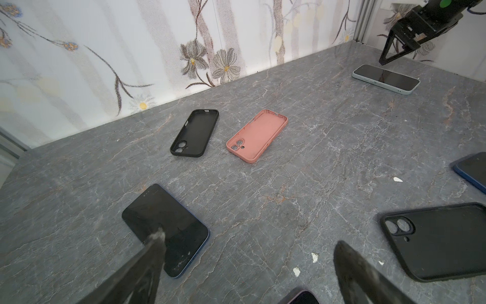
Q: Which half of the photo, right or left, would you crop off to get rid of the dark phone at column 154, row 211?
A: Left.
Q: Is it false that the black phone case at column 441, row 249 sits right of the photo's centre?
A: No.
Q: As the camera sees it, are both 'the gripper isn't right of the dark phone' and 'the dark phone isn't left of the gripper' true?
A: No.
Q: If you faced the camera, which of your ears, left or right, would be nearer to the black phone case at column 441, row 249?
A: Left.
